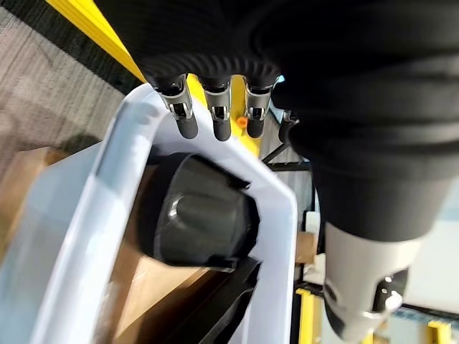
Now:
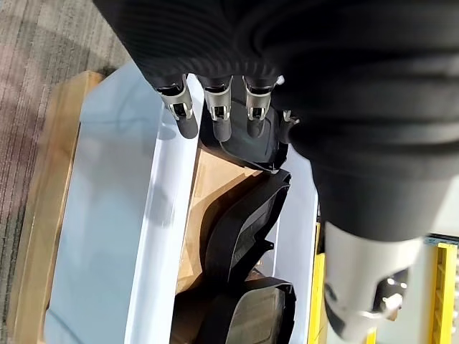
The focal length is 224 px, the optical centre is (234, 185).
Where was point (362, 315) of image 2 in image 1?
on the gripper
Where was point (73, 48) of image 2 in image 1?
[47, 116]
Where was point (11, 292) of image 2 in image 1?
out of view
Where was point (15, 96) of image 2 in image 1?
out of view
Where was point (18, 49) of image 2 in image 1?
out of view
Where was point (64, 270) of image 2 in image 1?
out of view
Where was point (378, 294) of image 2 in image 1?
on the gripper
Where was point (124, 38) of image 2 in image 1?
on the gripper
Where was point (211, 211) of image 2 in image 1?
[149, 332]
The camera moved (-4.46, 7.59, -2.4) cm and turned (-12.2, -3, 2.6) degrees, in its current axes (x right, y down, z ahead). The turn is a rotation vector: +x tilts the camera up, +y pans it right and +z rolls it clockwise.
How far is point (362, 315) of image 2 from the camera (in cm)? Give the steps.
In image 1: it moves with the camera, so can't triangulate
Depth by eye: about 7.7 cm
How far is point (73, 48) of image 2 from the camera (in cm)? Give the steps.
In image 1: (47, 116)
Lens distortion: small
Corrected for the turn = (47, 116) rotated by (12.2, 3, -2.6) degrees = (47, 73)
Parallax in x = 47 - 73 = -26 px
Pixels from centre = 47 - 234 = -187 px
Depth = (focal length * move right - pixels from centre * move ahead) / parallax = (224 * (-4.46) - (-187) * (-2.4)) / (-26) = (-999.04 - 448.8) / (-26) = -1447.84 / (-26) = 55.7 cm
